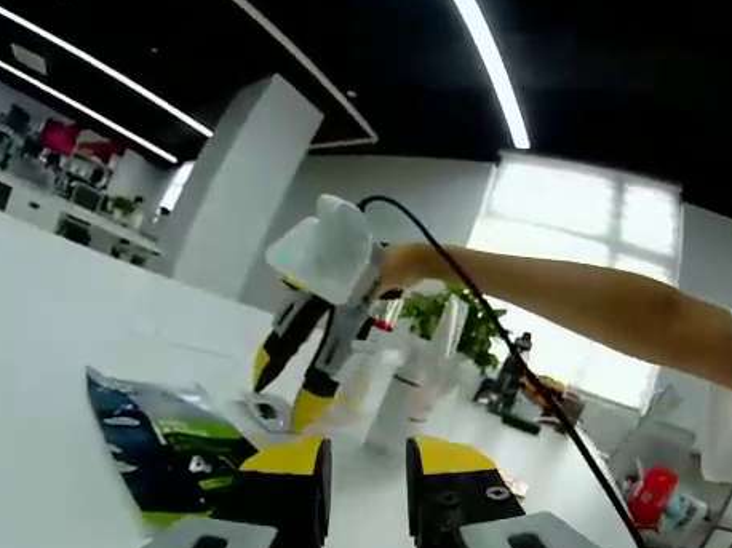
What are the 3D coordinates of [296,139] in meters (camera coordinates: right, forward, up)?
(-0.640, 2.910, 1.246)

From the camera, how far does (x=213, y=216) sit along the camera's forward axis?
244.2 cm

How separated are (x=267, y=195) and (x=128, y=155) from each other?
10.788 ft

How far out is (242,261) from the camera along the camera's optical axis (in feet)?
8.960

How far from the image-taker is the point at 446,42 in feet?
6.296

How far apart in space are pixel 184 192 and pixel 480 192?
253.6cm

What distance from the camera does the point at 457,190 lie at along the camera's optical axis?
108.13 inches

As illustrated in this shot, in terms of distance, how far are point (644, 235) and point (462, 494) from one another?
2.713 meters

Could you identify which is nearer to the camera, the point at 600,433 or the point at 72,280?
the point at 72,280

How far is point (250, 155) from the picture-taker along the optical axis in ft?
8.467

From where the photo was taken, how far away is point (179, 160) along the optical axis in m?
4.590

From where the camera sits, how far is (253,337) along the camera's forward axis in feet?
2.060

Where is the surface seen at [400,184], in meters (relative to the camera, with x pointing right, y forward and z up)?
(0.321, 3.066, 0.835)

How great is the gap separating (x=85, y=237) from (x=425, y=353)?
3.847m

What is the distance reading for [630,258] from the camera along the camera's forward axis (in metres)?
1.868

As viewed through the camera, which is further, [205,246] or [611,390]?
[205,246]

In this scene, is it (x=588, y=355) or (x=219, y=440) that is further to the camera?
(x=588, y=355)
